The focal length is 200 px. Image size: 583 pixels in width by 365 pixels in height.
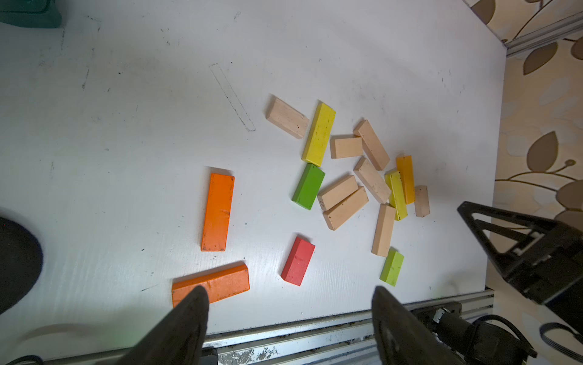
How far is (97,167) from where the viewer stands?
207mm

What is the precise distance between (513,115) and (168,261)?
966mm

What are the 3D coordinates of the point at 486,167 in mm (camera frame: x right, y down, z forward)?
(565, -39, 582)

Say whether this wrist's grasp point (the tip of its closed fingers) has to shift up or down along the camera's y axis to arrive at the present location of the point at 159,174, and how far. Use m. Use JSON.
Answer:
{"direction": "up", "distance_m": 0.058}

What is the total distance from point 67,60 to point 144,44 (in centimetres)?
6.9

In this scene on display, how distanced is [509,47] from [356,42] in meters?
0.64

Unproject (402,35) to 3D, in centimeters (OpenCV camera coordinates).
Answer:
(22.7, -27.5, 40.8)

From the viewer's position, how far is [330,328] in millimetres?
345

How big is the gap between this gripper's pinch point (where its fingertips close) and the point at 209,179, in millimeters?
196

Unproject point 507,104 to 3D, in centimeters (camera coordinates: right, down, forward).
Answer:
(69.2, -22.9, 64.3)

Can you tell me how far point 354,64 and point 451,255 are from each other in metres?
0.49

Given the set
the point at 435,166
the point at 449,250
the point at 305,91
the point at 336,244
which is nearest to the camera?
the point at 305,91

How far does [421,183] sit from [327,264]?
28.2 centimetres

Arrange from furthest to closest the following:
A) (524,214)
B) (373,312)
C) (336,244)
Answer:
(336,244) > (524,214) > (373,312)

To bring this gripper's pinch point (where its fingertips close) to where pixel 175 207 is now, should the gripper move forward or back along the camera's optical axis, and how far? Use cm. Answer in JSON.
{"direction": "forward", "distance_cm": 14.3}

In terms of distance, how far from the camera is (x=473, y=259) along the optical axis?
0.56 m

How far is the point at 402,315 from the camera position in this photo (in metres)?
0.07

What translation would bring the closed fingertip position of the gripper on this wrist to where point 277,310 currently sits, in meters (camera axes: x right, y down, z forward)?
(-0.019, 0.127, 0.203)

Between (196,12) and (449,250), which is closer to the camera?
(196,12)

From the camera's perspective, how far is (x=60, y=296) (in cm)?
19.6

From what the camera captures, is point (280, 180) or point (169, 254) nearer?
point (169, 254)

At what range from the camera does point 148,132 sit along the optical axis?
0.23m

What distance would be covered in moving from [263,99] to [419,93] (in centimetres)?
35.8

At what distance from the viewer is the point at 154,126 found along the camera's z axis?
0.746ft

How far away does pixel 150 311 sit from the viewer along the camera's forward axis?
0.752ft

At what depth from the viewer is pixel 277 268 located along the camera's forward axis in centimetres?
29.8

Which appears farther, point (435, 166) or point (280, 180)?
point (435, 166)
